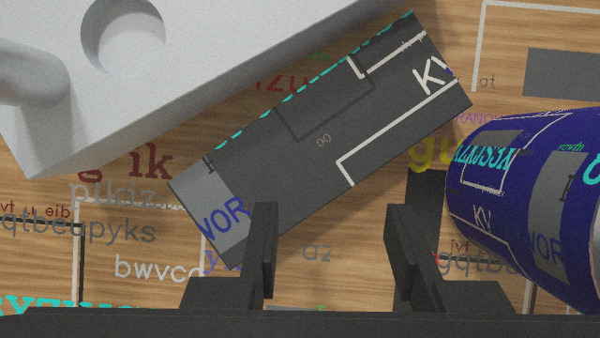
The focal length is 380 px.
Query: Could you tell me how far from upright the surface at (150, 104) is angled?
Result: 90 deg
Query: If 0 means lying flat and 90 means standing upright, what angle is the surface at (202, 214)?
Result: 0 deg
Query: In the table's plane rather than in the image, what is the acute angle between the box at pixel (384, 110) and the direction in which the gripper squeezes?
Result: 35 deg
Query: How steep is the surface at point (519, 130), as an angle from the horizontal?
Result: 90 deg
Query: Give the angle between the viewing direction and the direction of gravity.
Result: 5 deg
